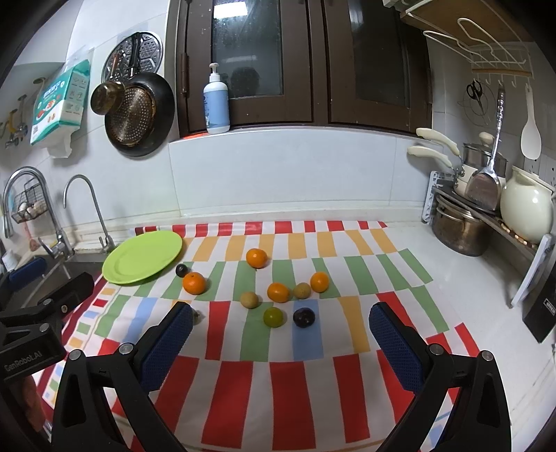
Could you check which is nearer to the camera, the flat lime-green plate seen at (138, 275) or point (322, 218)? Answer in a sentence. Weighing the flat lime-green plate seen at (138, 275) against point (322, 218) for camera distance, the nearer is the flat lime-green plate seen at (138, 275).
Checking: how far is point (215, 302) from my camera right now? Answer in a sentence. By my estimate, point (215, 302) is 33.2 centimetres from the camera.
Order point (169, 111) and point (229, 302) by distance to the camera: which is closest? Answer in a sentence. Depth-wise, of point (169, 111) and point (229, 302), the nearer is point (229, 302).
Looking at this photo, what's the depth of point (362, 256)? Answer in a sentence. Point (362, 256) sits 43.0 centimetres from the camera.
closest to cam between point (162, 336) and point (198, 161)? Answer in a sentence. Of point (162, 336) and point (198, 161), the one in front from the camera's view is point (162, 336).
Distance from point (229, 302) to the flat lime-green plate seen at (138, 275)? Answer in a sentence. A string stretched from the flat lime-green plate seen at (138, 275) to point (229, 302) would measure 21.6 centimetres.
